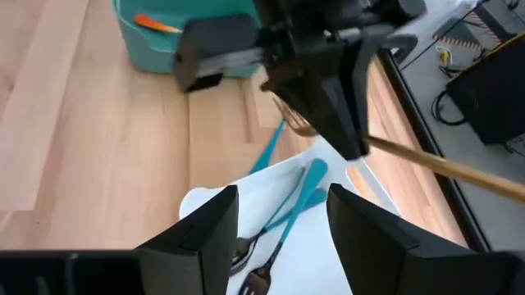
Taken left-right from the claw, the thin orange-ended utensil is located 17.8 centimetres to the left.
Taken left-right from the claw, the long handle at (x=320, y=195) is located 6.3 centimetres to the right.
As shown by the wrist cam, the gripper reaches the long handle at (x=320, y=195) in aim by moving down.
Judging by the wrist camera, the tool tip reaches alignment with the thin orange-ended utensil by moving up.
The approach-axis offset between the TCP and the thin orange-ended utensil is 31.8 centimetres.
